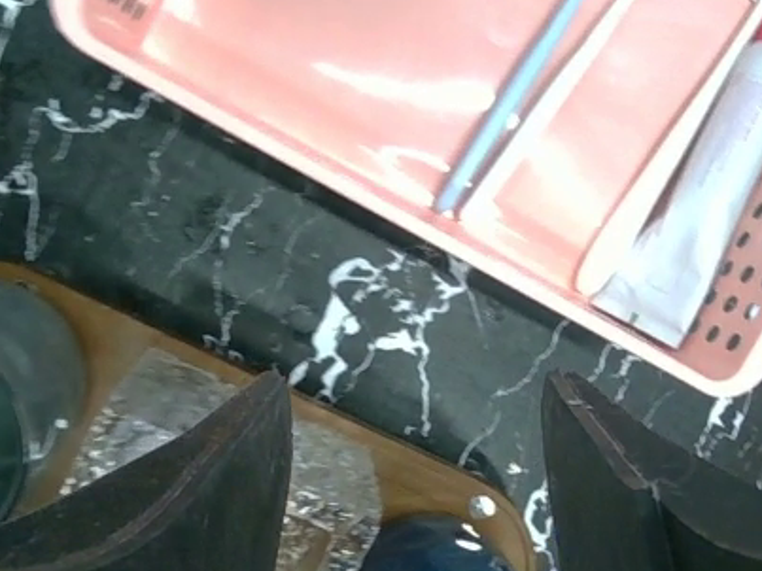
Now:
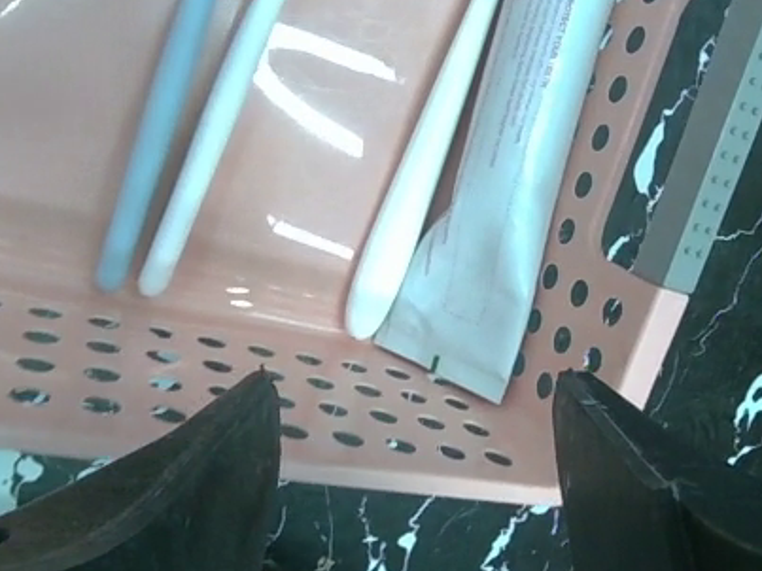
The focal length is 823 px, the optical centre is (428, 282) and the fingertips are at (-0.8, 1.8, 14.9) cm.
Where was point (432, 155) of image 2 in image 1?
[657, 181]
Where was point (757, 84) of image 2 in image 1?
out of view
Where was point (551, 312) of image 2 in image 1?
[724, 289]
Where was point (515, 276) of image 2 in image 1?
[702, 262]
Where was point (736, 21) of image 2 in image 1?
out of view
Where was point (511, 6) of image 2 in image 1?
[729, 91]
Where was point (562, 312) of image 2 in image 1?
[732, 287]
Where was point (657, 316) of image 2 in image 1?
out of view
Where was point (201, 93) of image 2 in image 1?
[520, 116]
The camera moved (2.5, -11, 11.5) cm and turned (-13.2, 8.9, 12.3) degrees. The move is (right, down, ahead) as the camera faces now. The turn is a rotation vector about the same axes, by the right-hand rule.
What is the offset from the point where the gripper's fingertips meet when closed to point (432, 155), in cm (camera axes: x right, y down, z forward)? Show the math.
Match in image 1: (657, 181)
Lens distortion: small
Without the rotation = (657, 181) rotated by (13.2, -8.9, -12.3) degrees = (486, -49)
Disparity in y = -49 − 155 = -204 px
Pixels from centre = -49 − 282 = -331 px
Depth = (focal length × move down − pixels from centre × move ahead) ÷ disparity = (823 × (-11) − (-331) × 11.5) ÷ (-204) = (-9053 − (-3806.5)) ÷ (-204) = -5246.5 ÷ (-204) = 25.7 cm
Right of the camera = (x − centre x) × depth ÷ focal length = (432 − 428) × 25.7 ÷ 823 = 0.1 cm
Down from the camera = (y − centre y) × depth ÷ focal length = (155 − 282) × 25.7 ÷ 823 = -4.0 cm
Offset = (right, down, depth) − fingertips = (0.1, -4.0, 25.7) − (-0.8, 1.8, 14.9) = (0.9, -5.8, 10.8) cm
Between the fingers? no
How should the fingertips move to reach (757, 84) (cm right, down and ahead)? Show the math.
Match in image 1: out of view, so can't triangulate
Depth by eye ≈ 20.1 cm
Right of the camera = (x − centre x) × depth ÷ focal length = (757 − 428) × 20.1 ÷ 823 = 8.0 cm
Down from the camera = (y − centre y) × depth ÷ focal length = (84 − 282) × 20.1 ÷ 823 = -4.8 cm
Offset = (right, down, depth) − fingertips = (8.0, -4.8, 20.1) − (-0.8, 1.8, 14.9) = (8.8, -6.6, 5.2) cm
Between the fingers? no
